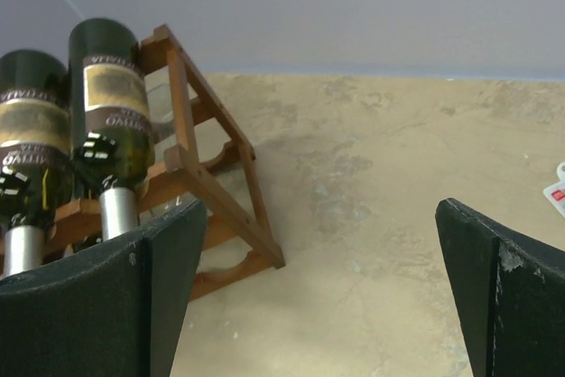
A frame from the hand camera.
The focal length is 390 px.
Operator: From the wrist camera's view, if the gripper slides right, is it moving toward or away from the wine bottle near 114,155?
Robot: away from
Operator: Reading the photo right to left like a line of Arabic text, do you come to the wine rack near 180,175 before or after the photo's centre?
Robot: after
